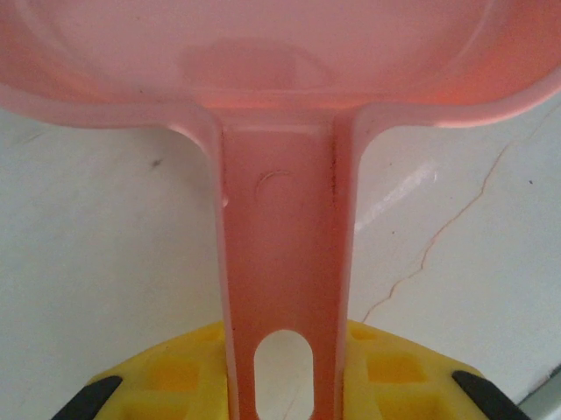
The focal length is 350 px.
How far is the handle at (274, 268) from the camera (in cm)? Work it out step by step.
True size ≈ 2.5 cm
Opposite edges: (223, 266), (348, 272)
Size in the image = √((348 − 223)² + (272 − 266)²) = 125 px
Depth = focal length × true size ÷ size in the image = 350 × 2.5 ÷ 125 = 7.0 cm
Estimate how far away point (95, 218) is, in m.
0.09
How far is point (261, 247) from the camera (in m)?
0.07
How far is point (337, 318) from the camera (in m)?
0.07
